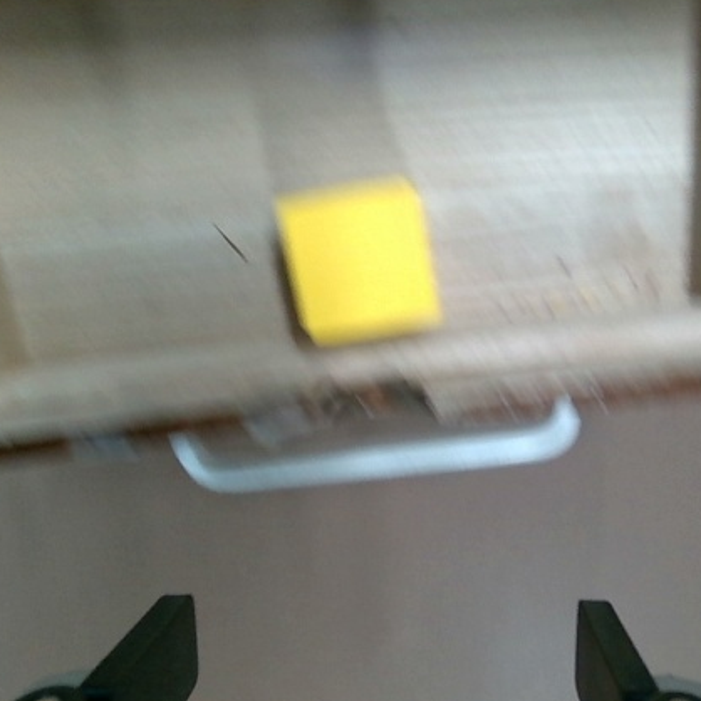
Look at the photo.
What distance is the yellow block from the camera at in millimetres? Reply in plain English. In this image, the depth of the yellow block is roughly 239 mm.
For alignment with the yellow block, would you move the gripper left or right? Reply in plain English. To bring the tool in line with the yellow block, nudge it left.
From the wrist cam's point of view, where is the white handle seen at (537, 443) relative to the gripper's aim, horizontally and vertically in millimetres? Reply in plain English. To point right at the white handle, I need to shift 56 mm right and 19 mm up.
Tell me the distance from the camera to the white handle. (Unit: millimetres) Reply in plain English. The photo places the white handle at a depth of 278 mm.
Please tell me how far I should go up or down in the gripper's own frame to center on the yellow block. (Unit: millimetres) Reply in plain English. In the gripper's frame, the yellow block's up/down displacement from the approach line is 102 mm up.
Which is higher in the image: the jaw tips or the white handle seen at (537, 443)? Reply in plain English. In the image, the white handle seen at (537, 443) appears higher than the jaw tips.
